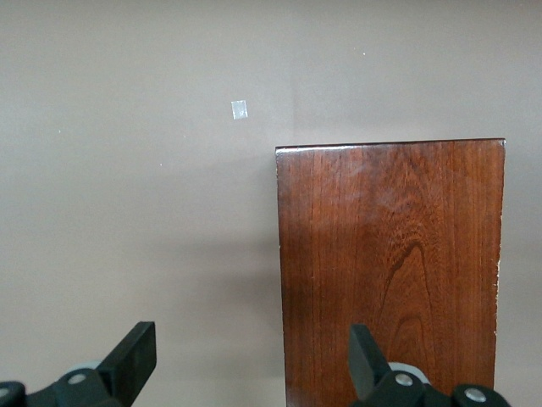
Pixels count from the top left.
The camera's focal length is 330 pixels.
Point x=422, y=289 and point x=116, y=332: how much farther off is the second one?
1. 0.226 metres
2. 0.356 metres
1. 0.226 metres
Point x=373, y=354 further away than point x=41, y=27?
1. No
2. Yes
1. No
I need to know: is point x=40, y=19 nearer the camera than point x=498, y=186 is?
1. No
2. Yes
1. No
What's the 3D distance point x=116, y=332 to point x=498, y=186?
1. 0.652 metres
2. 0.158 metres
3. 0.407 metres
4. 0.253 metres
1. 0.652 metres
camera to point x=309, y=303 distance pls
1. 3.032 metres
2. 0.384 metres
3. 0.765 metres
4. 1.523 metres
2. 0.384 metres
Straight-line distance, point x=309, y=303 to point x=40, y=19?
1. 1.027 metres
2. 0.375 metres
3. 1.698 metres
4. 0.621 metres
4. 0.621 metres
